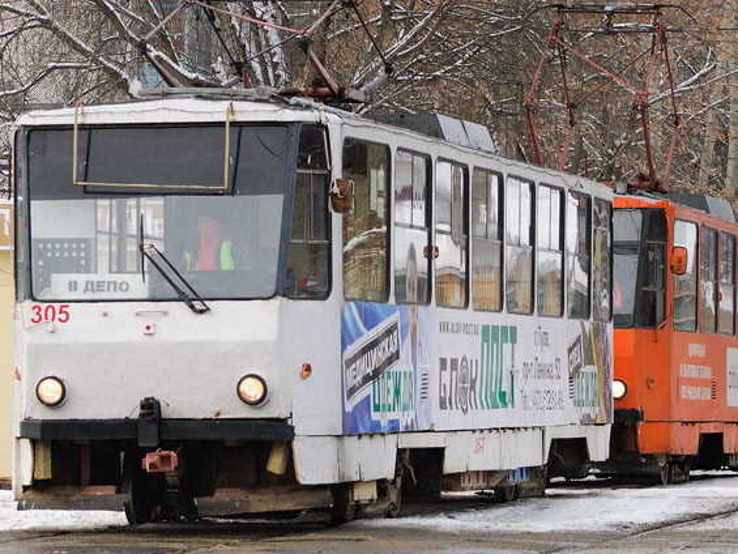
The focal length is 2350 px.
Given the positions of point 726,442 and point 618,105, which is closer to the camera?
point 726,442

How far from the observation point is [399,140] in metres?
16.6

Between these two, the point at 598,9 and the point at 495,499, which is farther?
the point at 598,9

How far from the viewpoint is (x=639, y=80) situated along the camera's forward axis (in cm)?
4120

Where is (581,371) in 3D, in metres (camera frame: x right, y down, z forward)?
(1.96, 0.87, 21.67)

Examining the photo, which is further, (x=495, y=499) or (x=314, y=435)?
(x=495, y=499)

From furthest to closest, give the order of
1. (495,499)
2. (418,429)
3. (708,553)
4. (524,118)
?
(524,118) > (495,499) > (418,429) > (708,553)

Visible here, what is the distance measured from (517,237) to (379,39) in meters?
8.45

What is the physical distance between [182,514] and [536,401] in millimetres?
4229

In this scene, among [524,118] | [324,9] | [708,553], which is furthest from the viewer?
[524,118]

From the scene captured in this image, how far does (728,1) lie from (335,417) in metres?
25.9

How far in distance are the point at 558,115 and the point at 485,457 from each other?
19.7m

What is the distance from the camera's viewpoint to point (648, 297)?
25142mm

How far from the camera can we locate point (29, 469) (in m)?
15.4

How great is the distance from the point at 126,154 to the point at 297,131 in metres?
1.15

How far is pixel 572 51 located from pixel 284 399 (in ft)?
45.6

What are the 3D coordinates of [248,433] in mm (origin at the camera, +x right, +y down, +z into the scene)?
(-773, 1003, 15108)

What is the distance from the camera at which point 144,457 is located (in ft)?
50.4

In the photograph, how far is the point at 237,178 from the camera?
15346 mm

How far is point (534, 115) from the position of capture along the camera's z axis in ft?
117

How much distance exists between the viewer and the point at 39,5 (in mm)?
27754

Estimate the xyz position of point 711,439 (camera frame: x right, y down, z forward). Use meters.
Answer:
(3.93, 1.87, 27.15)

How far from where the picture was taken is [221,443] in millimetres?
15677
